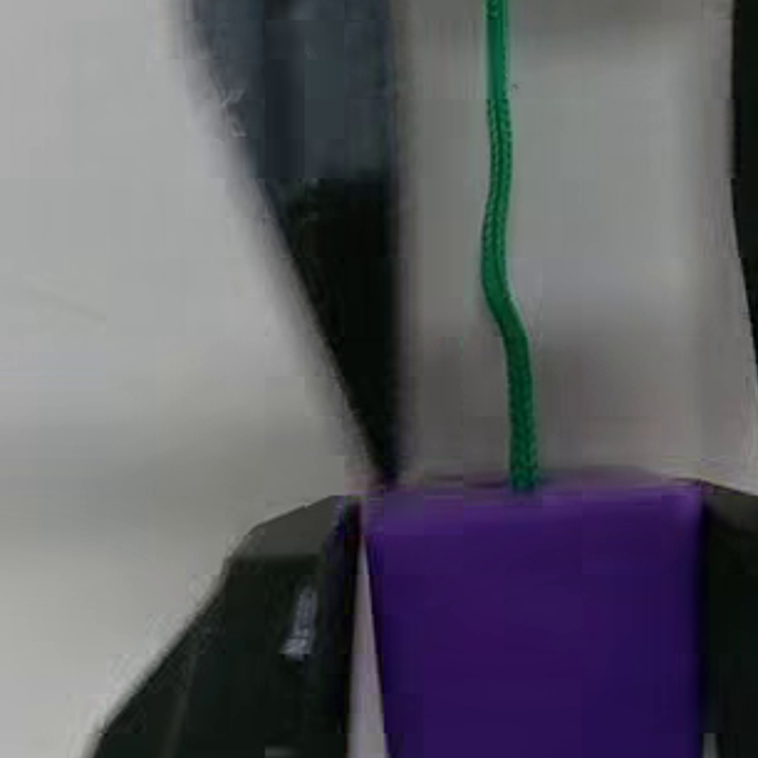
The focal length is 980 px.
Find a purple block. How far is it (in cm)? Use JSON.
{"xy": [541, 645], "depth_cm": 8.5}
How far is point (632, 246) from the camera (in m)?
0.102
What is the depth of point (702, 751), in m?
0.088
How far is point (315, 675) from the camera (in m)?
0.067
